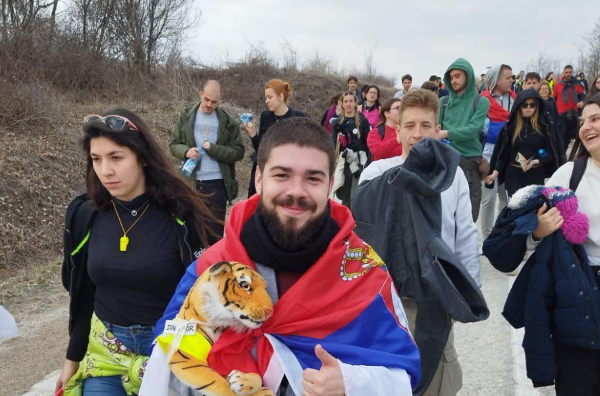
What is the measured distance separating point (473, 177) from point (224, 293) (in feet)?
19.6

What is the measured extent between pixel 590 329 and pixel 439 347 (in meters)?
0.78

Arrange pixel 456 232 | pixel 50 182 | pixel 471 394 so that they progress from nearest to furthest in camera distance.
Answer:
pixel 456 232 → pixel 471 394 → pixel 50 182

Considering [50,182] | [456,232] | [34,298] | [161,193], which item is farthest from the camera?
[50,182]

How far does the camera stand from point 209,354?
1.80m

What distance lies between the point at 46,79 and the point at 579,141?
53.4 feet

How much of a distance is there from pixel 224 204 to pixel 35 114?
7.54 m

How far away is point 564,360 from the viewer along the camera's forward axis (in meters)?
3.14

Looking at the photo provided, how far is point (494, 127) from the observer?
8472 mm

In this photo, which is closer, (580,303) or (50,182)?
(580,303)

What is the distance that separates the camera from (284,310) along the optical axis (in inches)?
74.7

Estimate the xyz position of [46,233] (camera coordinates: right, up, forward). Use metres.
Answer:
(-4.24, -0.60, 9.54)

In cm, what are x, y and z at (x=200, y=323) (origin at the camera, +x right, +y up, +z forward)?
(-32, -40, 182)

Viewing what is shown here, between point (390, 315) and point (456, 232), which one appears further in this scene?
point (456, 232)

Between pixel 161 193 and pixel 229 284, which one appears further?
pixel 161 193

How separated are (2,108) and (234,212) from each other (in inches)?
475

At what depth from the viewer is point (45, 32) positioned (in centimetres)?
1772

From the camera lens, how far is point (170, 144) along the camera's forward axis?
287 inches

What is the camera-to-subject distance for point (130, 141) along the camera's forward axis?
112 inches

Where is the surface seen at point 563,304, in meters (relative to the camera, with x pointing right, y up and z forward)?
(1.39, -0.56, 3.04)

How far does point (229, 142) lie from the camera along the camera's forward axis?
7315 millimetres

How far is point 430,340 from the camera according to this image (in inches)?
126

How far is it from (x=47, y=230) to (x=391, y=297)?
8.86 metres
